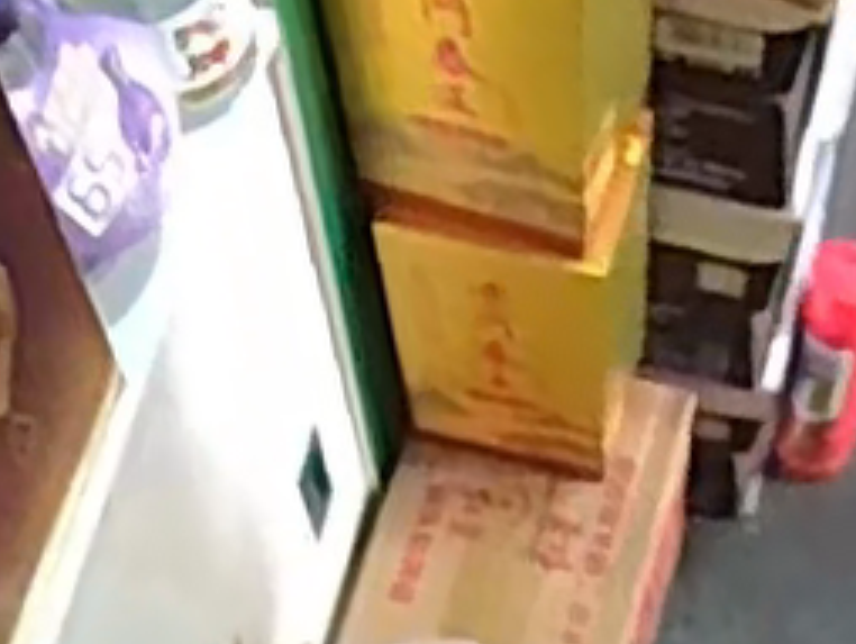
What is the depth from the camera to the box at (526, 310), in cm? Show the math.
Edges: (641, 168), (415, 431)
True span across the view ≈ 21.5 cm
Apparent span = √((641 − 415)² + (431 − 168)²) = 347 px
Focal length ≈ 2010 px
Distance = focal length × true span / apparent span = 2010 × 21.5 / 347 = 124.5 cm
